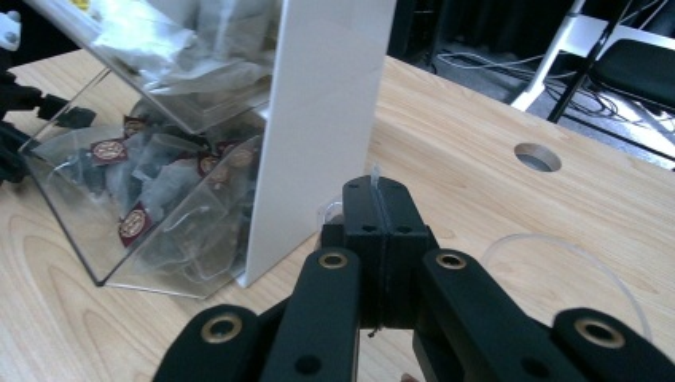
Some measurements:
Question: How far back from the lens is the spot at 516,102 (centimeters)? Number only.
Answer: 156.7

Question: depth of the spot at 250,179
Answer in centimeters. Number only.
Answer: 20.3

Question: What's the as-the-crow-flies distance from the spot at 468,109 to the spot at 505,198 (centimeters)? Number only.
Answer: 15.3

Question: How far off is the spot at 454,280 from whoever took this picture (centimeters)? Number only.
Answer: 6.6

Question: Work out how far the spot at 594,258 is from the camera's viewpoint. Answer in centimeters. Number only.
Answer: 28.3

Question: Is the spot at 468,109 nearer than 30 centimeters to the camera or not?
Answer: No.

